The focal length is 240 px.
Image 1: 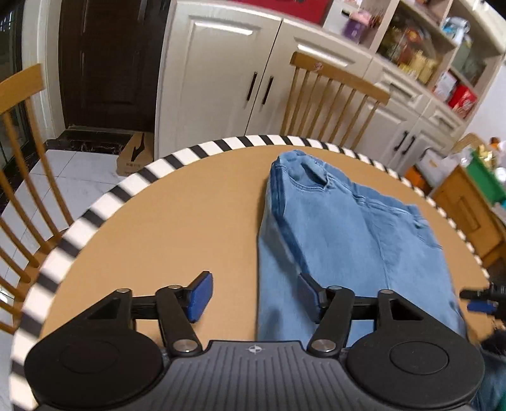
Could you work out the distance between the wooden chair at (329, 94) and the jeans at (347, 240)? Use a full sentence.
The jeans at (347, 240) lie at a distance from the wooden chair at (329, 94) of about 91.8 cm.
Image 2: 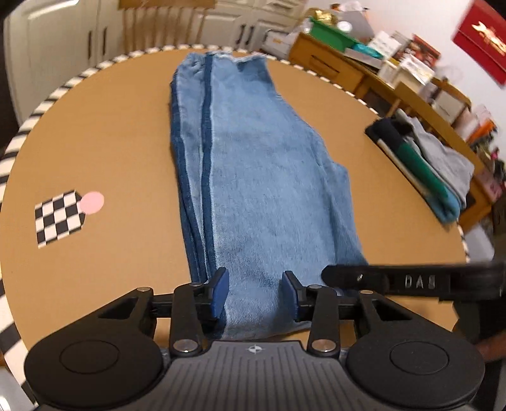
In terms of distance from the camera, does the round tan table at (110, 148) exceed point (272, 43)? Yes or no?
No
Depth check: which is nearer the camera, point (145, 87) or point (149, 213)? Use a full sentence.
Looking at point (145, 87) and point (149, 213), the camera sits closer to point (149, 213).
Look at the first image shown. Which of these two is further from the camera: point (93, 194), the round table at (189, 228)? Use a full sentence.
In terms of distance to the camera, between point (93, 194) and the round table at (189, 228) the larger belongs to point (93, 194).
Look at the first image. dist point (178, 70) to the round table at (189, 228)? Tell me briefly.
Straight-line distance, point (178, 70) to the round table at (189, 228): 90.0 cm.
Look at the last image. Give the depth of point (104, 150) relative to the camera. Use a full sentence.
Point (104, 150) sits 23.6 cm from the camera.
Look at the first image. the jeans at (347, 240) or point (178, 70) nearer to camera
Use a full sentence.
The jeans at (347, 240) and point (178, 70) differ in depth, and the closer of them is the jeans at (347, 240).
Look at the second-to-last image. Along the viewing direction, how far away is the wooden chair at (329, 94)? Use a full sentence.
In camera coordinates, the wooden chair at (329, 94) has a depth of 93.2 cm.
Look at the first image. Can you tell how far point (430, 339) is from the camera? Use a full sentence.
Seen from the camera, point (430, 339) lies at a depth of 5.3 cm.
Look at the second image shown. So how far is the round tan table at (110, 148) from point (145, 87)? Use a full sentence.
The actual distance between the round tan table at (110, 148) and point (145, 87) is close to 17.1 cm.
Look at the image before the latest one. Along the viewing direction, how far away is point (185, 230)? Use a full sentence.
The estimated depth of point (185, 230) from the camera is 26.0 cm.
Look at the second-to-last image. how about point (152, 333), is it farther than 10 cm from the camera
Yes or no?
Yes
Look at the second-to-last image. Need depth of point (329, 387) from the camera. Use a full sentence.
Seen from the camera, point (329, 387) lies at a depth of 4.4 cm.
